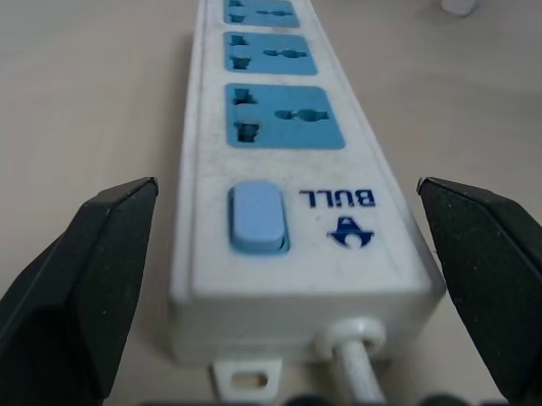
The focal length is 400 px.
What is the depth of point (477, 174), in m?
0.158
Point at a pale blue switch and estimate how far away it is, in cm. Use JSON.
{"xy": [260, 231], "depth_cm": 8.4}
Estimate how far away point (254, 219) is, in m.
0.086
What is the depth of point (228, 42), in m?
0.157
